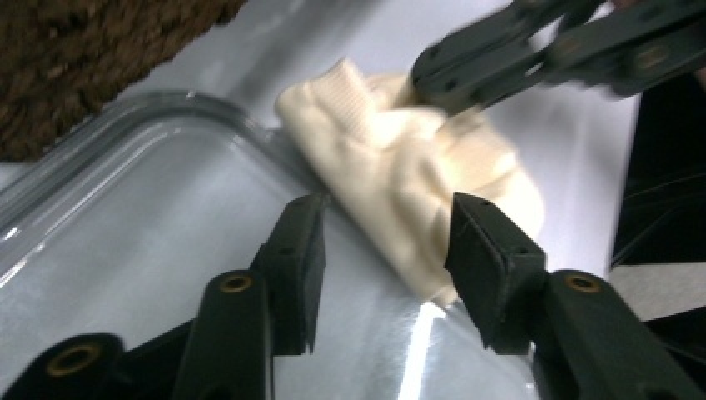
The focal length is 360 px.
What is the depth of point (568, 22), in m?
0.130
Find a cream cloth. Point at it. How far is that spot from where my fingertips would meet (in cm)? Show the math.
Where the fingertips would meet: at (384, 224), depth ≈ 11.4 cm
Cream cloth: at (395, 154), depth ≈ 10.3 cm
Ahead = object depth − fingertip depth = 10.3 − 11.4 = -1.1 cm
Right of the fingertips ≈ 0.2 cm
Down from the fingertips ≈ -2.1 cm
Straight-line distance = √(ahead² + right² + down²) = √((-1.1)² + 0.2² + (-2.1)²) = 2.4 cm
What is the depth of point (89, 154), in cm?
9.9
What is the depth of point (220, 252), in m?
0.110
